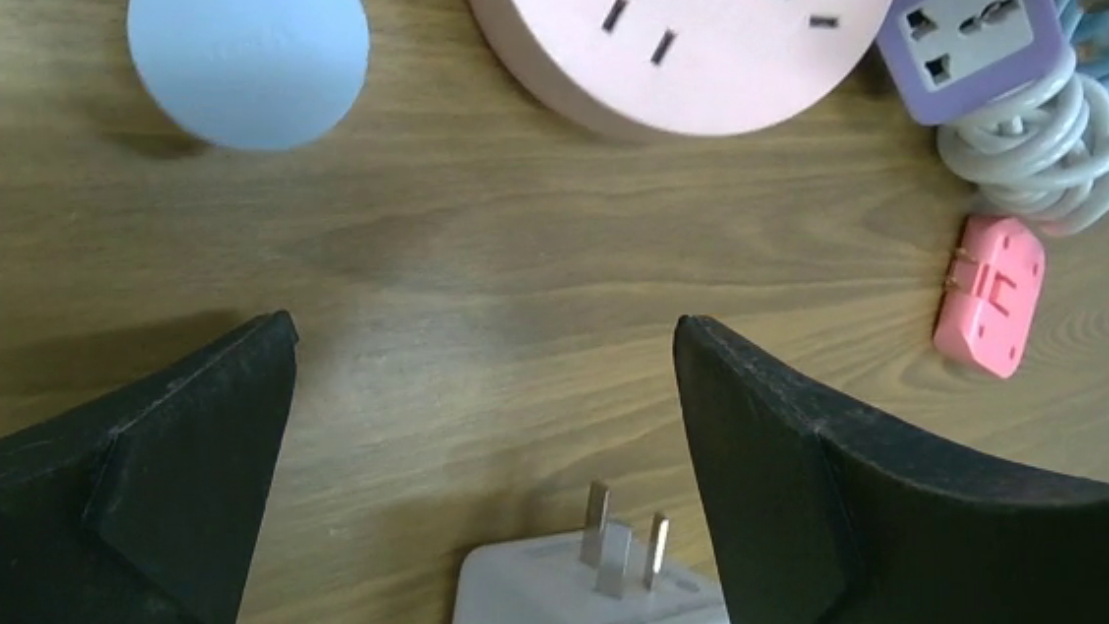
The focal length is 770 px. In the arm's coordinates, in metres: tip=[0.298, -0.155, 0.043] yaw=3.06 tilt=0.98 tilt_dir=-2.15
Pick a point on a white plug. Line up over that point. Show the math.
White plug: at (573, 619)
Where the gripper would land: (404, 307)
Gap right in the image ≈ 0.020 m
Gap up in the image ≈ -0.066 m
Image right, in the arm's axes = (cos(yaw), sin(yaw)) = (cos(3.06), sin(3.06)) = (-0.997, 0.082)
Image up, in the arm's axes = (-sin(yaw), cos(yaw)) = (-0.082, -0.997)
Move = gap right × image right + gap up × image up = 0.020 × (-0.997, 0.082) + (-0.066) × (-0.082, -0.997) = (-0.015, 0.067) m
Target = tip + move = (0.298, -0.155) + (-0.015, 0.067) = (0.283, -0.088) m
Distance to move = √((-0.015)² + 0.067²) = 0.069 m
Already lined up (within 0.02 m)? 0.069 ≥ 0.02, so no
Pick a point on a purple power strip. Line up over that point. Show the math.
Purple power strip: at (956, 56)
Where the gripper would land: (404, 307)
Gap right in the image ≈ 0.179 m
Gap up in the image ≈ 0.069 m
Image right, in the arm's axes = (cos(yaw), sin(yaw)) = (cos(3.06), sin(3.06)) = (-0.997, 0.082)
Image up, in the arm's axes = (-sin(yaw), cos(yaw)) = (-0.082, -0.997)
Move = gap right × image right + gap up × image up = 0.179 × (-0.997, 0.082) + 0.069 × (-0.082, -0.997) = (-0.184, -0.054) m
Target = tip + move = (0.298, -0.155) + (-0.184, -0.054) = (0.114, -0.209) m
Distance to move = √((-0.184)² + (-0.054)²) = 0.192 m
Already lined up (within 0.02 m)? 0.192 ≥ 0.02, so no
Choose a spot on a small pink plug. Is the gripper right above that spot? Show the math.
Small pink plug: at (995, 274)
Where the gripper would land: (404, 307)
Gap right in the image ≈ 0.272 m
Gap up in the image ≈ -0.011 m (measured in the arm's xy plane; from this camera angle, the point appears above the landing spot)
Image right, in the arm's axes = (cos(yaw), sin(yaw)) = (cos(3.06), sin(3.06)) = (-0.997, 0.082)
Image up, in the arm's axes = (-sin(yaw), cos(yaw)) = (-0.082, -0.997)
Move = gap right × image right + gap up × image up = 0.272 × (-0.997, 0.082) + (-0.011) × (-0.082, -0.997) = (-0.270, 0.033) m
Target = tip + move = (0.298, -0.155) + (-0.270, 0.033) = (0.028, -0.122) m
Distance to move = √((-0.270)² + 0.033²) = 0.272 m
Lined up (within 0.02 m)? 0.272 ≥ 0.02, so no
